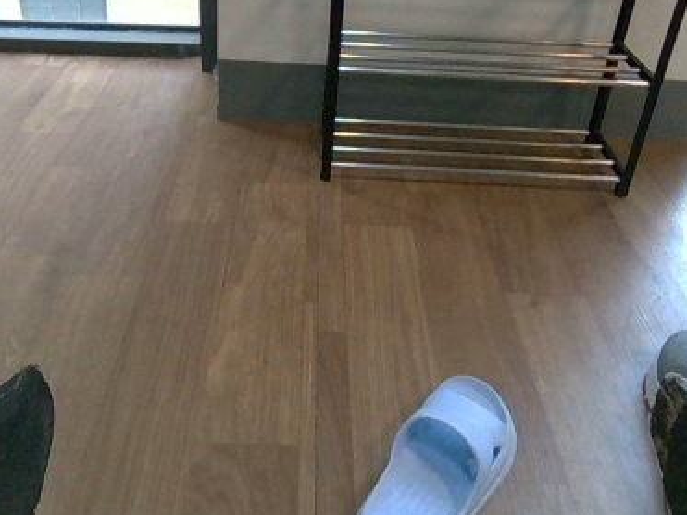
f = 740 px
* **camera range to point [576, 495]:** 718 mm.
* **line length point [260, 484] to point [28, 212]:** 623 mm.
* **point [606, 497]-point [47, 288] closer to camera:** Point [606, 497].
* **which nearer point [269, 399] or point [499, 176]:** Point [269, 399].
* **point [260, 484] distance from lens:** 702 mm.
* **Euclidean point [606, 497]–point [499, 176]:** 591 mm.
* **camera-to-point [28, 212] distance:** 1087 mm.
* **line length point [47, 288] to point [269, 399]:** 353 mm.
